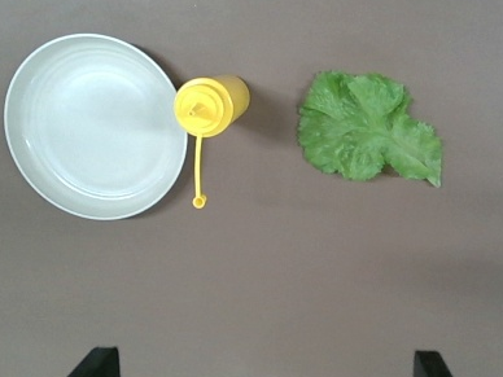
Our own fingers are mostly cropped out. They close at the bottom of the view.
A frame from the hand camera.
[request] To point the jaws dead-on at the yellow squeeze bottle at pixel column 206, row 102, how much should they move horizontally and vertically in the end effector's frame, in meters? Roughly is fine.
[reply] Move 0.06 m left and 0.09 m up.
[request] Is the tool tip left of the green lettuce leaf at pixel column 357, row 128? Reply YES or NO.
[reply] YES
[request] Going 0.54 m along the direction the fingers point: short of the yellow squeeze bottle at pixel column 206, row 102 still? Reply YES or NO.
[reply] NO
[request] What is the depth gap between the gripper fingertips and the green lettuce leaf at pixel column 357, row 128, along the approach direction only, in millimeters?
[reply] That'd be 373 mm.
